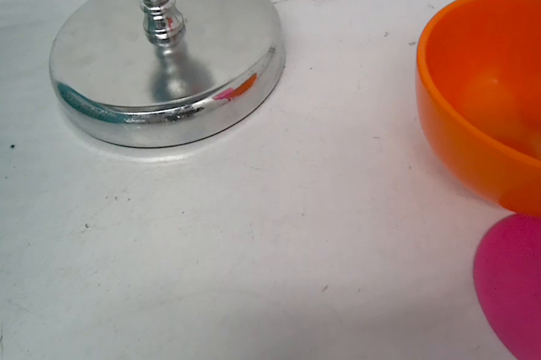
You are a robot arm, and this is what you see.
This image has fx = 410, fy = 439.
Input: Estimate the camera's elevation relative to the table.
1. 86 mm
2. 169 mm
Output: 2.
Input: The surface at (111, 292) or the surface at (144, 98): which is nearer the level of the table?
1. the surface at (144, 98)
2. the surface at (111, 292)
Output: 2.
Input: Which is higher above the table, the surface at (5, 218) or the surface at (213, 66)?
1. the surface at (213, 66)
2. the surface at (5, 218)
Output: 1.
